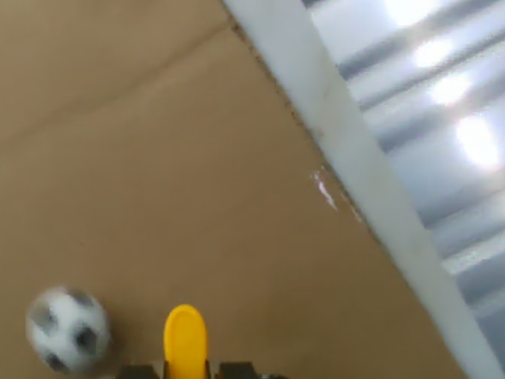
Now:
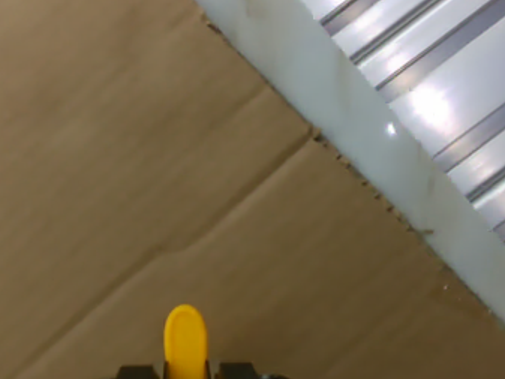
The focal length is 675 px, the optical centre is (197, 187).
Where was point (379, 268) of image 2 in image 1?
[267, 155]
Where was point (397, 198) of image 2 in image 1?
[295, 94]
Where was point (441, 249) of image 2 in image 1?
[328, 150]
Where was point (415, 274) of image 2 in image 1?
[298, 165]
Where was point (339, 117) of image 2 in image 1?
[260, 14]
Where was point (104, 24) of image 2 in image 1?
out of view
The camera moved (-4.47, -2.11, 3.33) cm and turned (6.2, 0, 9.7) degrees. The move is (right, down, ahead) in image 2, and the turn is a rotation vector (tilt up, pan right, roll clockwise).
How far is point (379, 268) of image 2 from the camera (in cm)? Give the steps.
In image 1: (267, 155)
Lens distortion: small
Corrected for the turn = (267, 155) rotated by (-6.2, 0, -9.7) degrees = (267, 216)
Disparity in x = 267 - 379 = -112 px
Pixels from centre = 267 - 197 = 70 px
Depth = (focal length · move right - pixels from centre · move ahead) / disparity = (675 · (-4.47) - 70 · 3.33) / (-112) = (-3017.25 - 233.1) / (-112) = -3250.35 / (-112) = 29.0 cm
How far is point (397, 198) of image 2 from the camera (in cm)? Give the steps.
In image 1: (295, 94)
Lens distortion: small
Corrected for the turn = (295, 94) rotated by (-6.2, 0, -9.7) degrees = (283, 152)
Disparity in x = 283 - 397 = -114 px
Pixels from centre = 283 - 197 = 86 px
Depth = (focal length · move right - pixels from centre · move ahead) / disparity = (675 · (-4.47) - 86 · 3.33) / (-114) = (-3017.25 - 286.38) / (-114) = -3303.63 / (-114) = 29.0 cm
